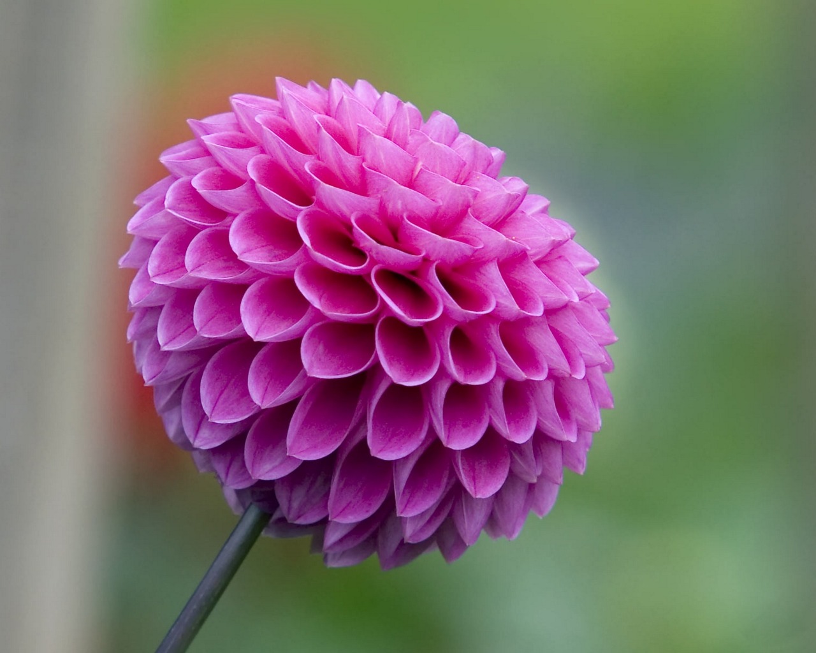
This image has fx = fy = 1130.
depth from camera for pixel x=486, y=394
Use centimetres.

17.0

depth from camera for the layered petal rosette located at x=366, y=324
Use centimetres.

17.4

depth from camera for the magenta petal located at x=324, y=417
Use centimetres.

16.9

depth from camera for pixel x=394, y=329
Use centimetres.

17.0

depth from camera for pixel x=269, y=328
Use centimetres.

16.4

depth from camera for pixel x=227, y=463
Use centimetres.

17.9

